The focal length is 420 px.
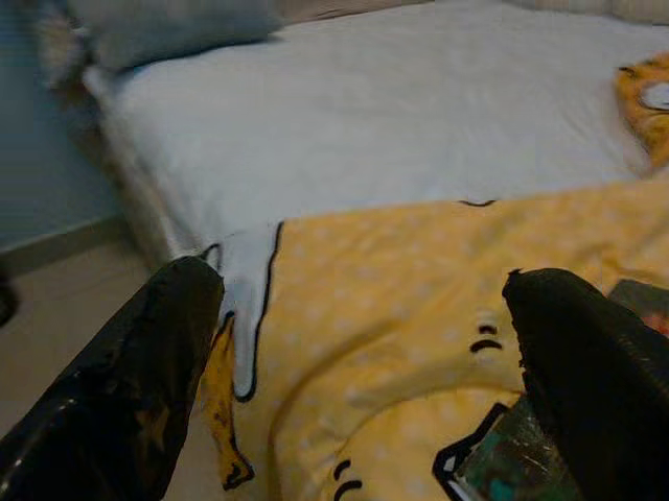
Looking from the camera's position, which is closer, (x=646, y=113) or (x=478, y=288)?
(x=478, y=288)

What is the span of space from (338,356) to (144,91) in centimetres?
72.7

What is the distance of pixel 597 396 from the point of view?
71mm

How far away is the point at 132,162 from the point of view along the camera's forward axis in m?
0.724

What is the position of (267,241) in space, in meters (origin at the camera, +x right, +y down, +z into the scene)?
(-0.064, -0.007, 0.415)

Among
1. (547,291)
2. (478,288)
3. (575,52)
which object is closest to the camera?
(547,291)

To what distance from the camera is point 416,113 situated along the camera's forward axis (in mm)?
646

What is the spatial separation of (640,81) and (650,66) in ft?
0.384

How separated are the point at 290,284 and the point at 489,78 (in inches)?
23.56

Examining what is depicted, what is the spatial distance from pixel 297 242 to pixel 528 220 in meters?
0.208

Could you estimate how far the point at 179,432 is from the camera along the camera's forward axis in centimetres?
7.7

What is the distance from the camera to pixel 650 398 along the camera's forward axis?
0.060 meters

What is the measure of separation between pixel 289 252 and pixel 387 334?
13.3 cm

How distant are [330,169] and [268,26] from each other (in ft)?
1.932

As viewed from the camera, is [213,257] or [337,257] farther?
[213,257]

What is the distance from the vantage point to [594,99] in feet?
2.160

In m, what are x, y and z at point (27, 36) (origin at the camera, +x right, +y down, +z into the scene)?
(-0.718, -0.504, 1.011)

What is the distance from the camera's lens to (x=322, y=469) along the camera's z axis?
0.285 meters

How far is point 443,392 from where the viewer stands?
280 millimetres

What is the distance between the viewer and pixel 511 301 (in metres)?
0.102

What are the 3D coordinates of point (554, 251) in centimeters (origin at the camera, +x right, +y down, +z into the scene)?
(18.1, 0.2, 34.8)

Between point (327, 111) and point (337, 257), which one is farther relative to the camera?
point (327, 111)

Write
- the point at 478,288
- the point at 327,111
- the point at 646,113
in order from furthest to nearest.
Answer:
the point at 327,111 → the point at 646,113 → the point at 478,288
